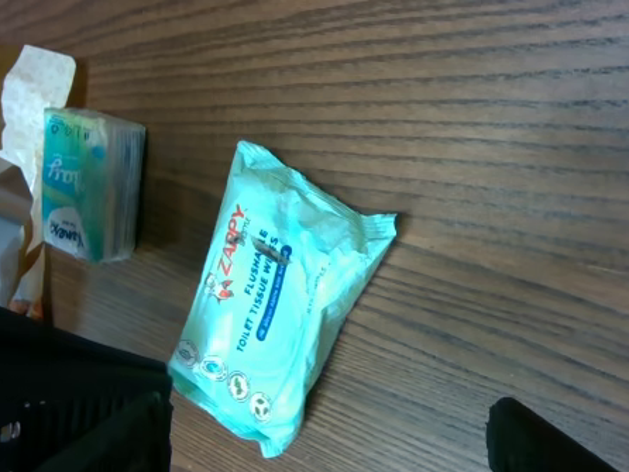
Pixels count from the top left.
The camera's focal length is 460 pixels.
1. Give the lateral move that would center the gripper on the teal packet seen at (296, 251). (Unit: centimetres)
1.8 cm to the left.
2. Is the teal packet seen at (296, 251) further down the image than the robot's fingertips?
No.
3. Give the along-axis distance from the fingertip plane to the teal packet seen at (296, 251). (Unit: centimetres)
Roughly 9.2 cm.
